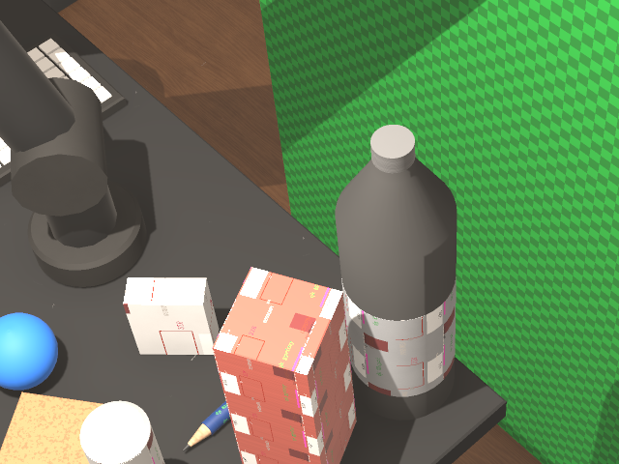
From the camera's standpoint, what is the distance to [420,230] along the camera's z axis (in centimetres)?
93.8

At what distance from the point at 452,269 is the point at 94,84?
0.525m

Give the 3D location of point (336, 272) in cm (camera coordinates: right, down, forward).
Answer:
(2.4, 3.7, 122.7)

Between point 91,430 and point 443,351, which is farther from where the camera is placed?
point 443,351

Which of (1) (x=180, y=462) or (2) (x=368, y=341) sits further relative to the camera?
(1) (x=180, y=462)

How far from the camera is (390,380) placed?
1.080 meters

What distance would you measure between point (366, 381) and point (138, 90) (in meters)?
0.446

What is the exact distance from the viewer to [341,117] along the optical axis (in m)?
1.839

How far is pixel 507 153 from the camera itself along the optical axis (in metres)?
1.551

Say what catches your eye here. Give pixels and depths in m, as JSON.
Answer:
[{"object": "box", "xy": [287, 371], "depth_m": 0.944}, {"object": "ball", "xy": [25, 351], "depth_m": 1.132}]

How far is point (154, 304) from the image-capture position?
3.685ft

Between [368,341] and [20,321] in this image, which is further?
[20,321]

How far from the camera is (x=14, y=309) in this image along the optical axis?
1.230 metres

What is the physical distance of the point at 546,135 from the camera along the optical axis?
4.800 feet

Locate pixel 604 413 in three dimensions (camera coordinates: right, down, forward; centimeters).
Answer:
(38.4, 23.6, 175.1)

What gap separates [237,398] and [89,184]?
0.247 meters

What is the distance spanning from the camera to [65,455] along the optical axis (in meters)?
1.104

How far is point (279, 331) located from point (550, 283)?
2.510 feet
